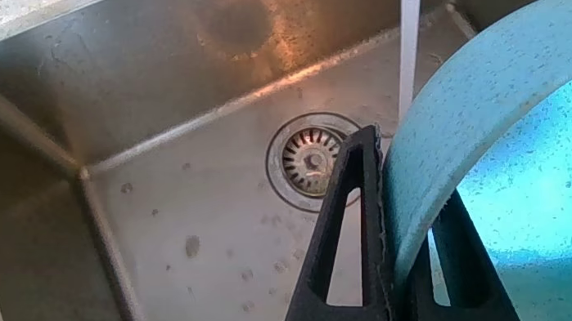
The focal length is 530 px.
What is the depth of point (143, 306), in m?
0.509
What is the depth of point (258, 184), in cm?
56.1
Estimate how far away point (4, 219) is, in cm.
37.0
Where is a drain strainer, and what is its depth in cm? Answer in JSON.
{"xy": [309, 137], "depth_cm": 58.0}
